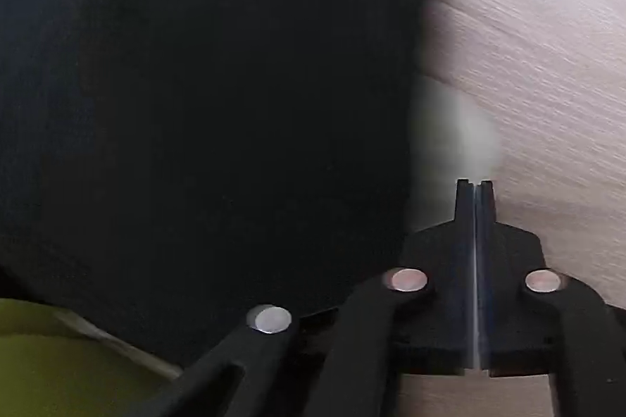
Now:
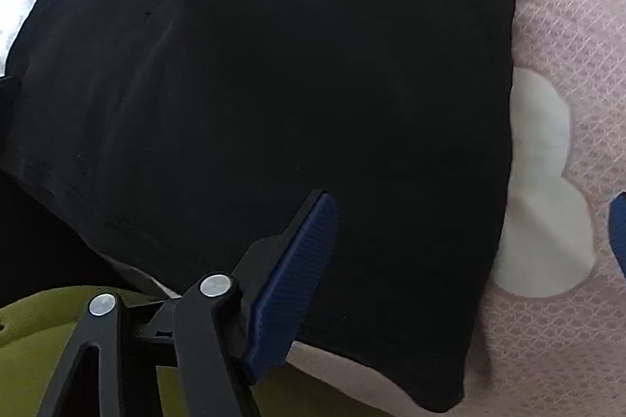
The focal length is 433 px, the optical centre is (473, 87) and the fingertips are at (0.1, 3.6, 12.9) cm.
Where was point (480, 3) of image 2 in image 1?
[398, 6]
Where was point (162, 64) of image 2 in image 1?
[56, 58]
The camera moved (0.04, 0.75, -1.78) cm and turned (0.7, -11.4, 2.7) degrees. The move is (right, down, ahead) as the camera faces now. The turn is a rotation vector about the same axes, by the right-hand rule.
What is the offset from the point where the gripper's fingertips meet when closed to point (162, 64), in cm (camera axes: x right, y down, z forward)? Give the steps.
Same point in image 1: (56, 58)
Lens distortion: too large to triangulate
Depth by eye ≈ 18.6 cm
Right of the camera ≈ -16.5 cm
Down from the camera ≈ -1.2 cm
From the fingertips = (right, down, depth) - fingertips = (-16.5, -1.2, 18.6) - (0.1, 3.6, 12.9) = (-16.6, -4.8, 5.7) cm
If I closed now, would that point be between the fingertips? no
